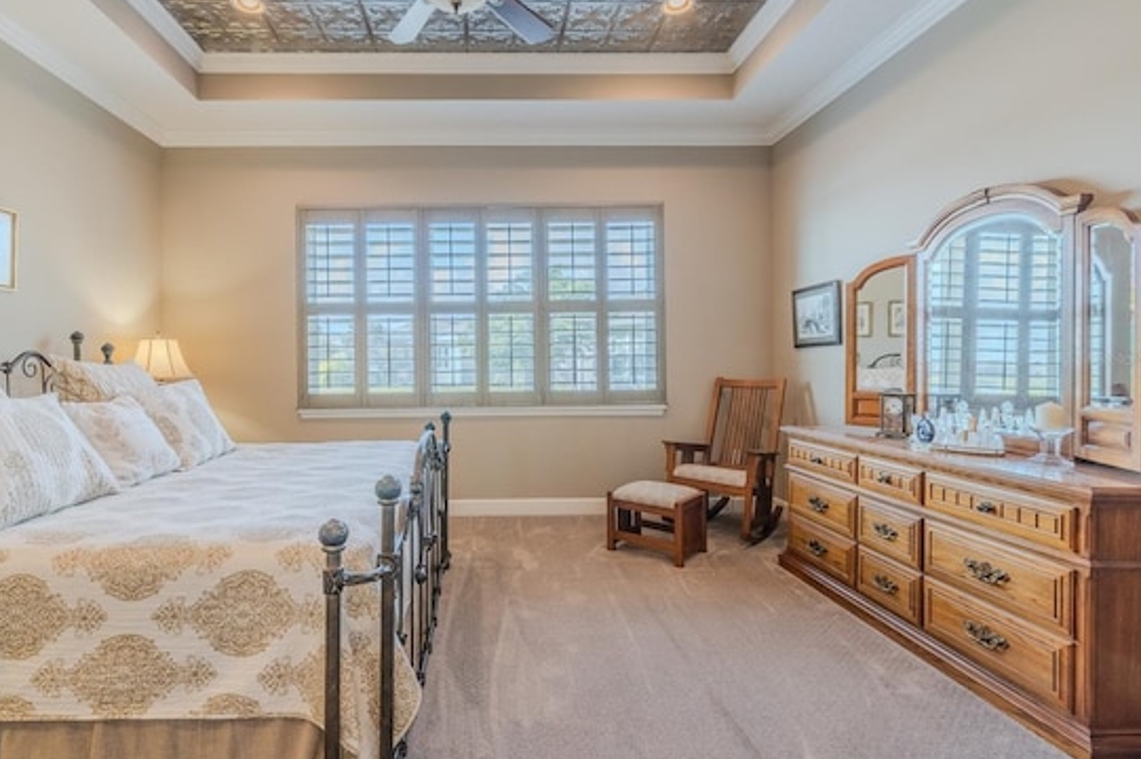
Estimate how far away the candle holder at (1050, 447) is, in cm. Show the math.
Endpoints: (1032, 459), (1070, 459)
Actual size ≈ 14.6 cm
Apparent size = 1070 - 1032 = 38 px
Focal length ≈ 570 px
Distance from the camera = focal length * actual size / apparent size = 570 * 14.6 / 38 = 219.0 cm
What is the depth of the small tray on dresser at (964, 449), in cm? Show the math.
Endpoints: (931, 448), (1005, 452)
Actual size ≈ 31.5 cm
Apparent size = sqrt((1005 - 931)^2 + (452 - 448)^2) = 74 px
Distance from the camera = focal length * actual size / apparent size = 570 * 31.5 / 74 = 242.6 cm
